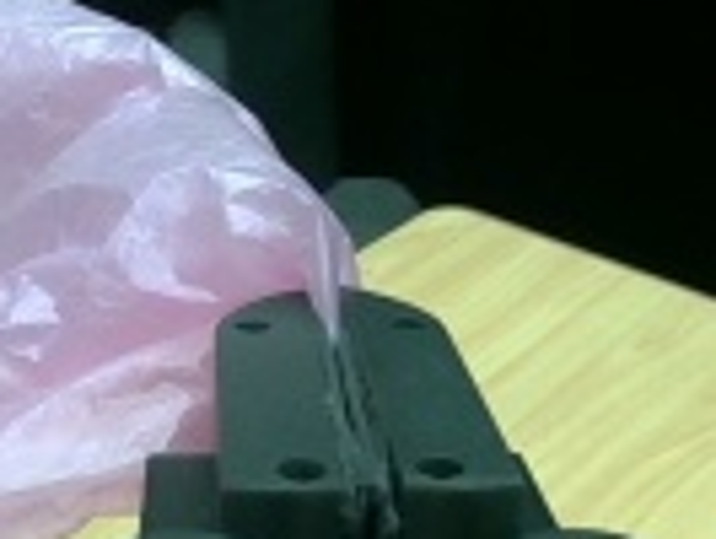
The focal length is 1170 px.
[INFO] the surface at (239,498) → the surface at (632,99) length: 61.0 in.
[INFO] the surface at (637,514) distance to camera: 22.7 in.
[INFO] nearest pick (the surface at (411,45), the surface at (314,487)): The surface at (314,487).
